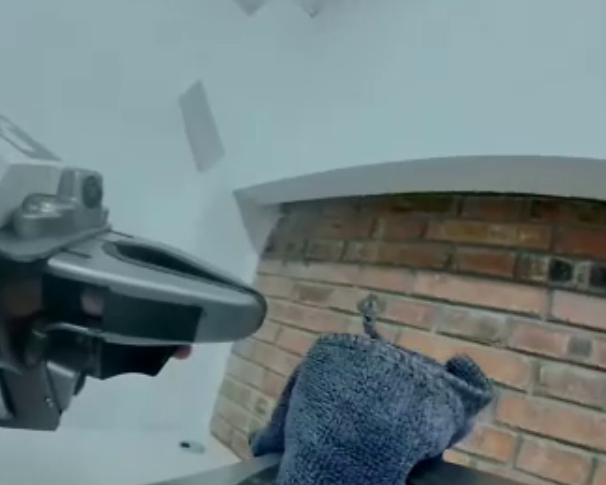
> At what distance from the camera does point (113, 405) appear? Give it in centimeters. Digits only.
51.9
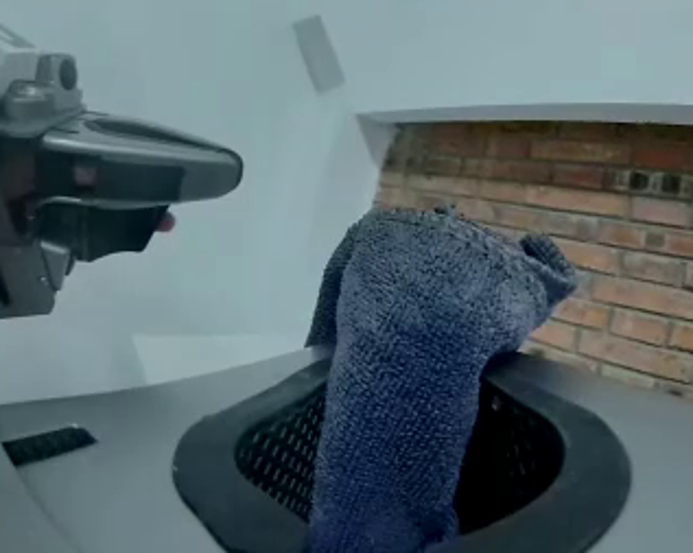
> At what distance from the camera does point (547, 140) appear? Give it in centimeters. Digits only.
64.6
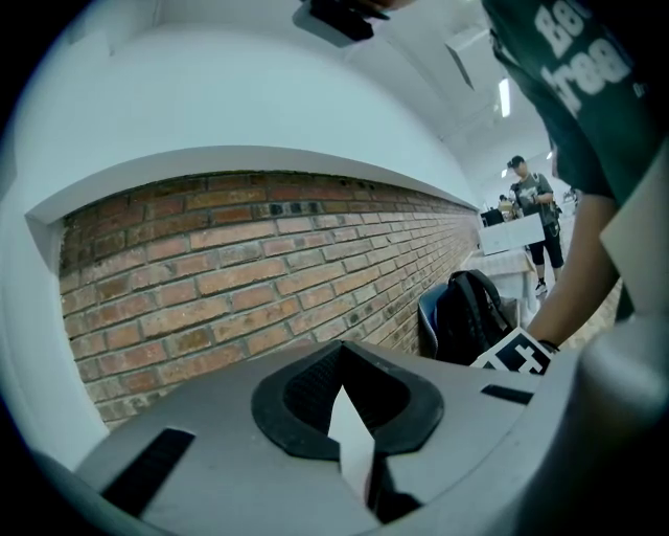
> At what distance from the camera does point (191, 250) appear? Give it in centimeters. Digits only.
31.4
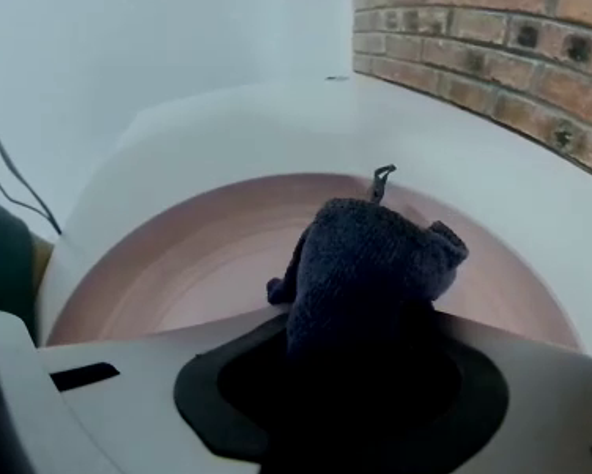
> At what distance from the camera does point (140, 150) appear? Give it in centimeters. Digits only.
32.7
